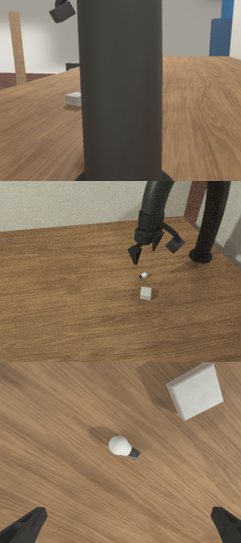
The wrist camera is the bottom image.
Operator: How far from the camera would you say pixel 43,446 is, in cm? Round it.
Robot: 20 cm.
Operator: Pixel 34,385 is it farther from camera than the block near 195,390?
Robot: Yes.
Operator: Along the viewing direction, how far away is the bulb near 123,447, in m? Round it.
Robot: 0.17 m.
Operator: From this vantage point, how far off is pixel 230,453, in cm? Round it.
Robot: 20 cm.
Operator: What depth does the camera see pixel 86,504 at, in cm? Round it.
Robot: 24 cm.
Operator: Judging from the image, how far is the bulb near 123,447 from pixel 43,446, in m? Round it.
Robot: 0.09 m.
